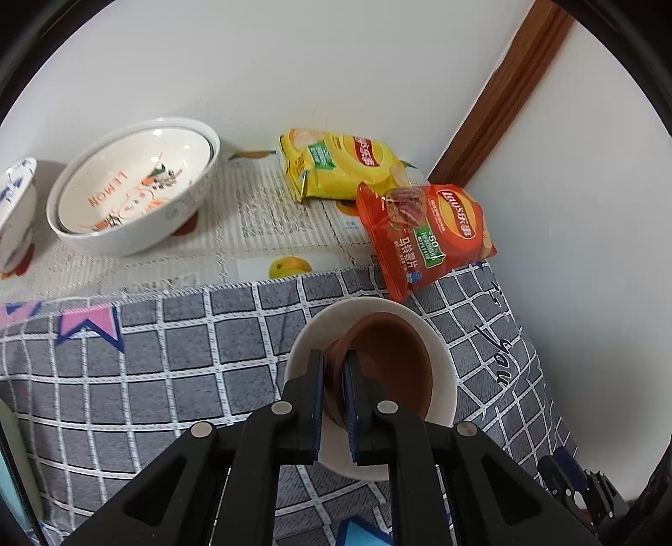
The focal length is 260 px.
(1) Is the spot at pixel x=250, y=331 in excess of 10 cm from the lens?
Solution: yes
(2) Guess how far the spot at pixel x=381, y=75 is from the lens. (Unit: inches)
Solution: 10.6 in
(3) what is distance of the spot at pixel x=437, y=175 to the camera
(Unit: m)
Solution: 0.486 m
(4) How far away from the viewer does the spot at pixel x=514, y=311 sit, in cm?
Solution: 41.9 cm
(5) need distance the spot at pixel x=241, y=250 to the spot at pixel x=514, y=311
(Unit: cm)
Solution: 49.1 cm
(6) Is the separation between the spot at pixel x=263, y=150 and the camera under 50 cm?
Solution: yes
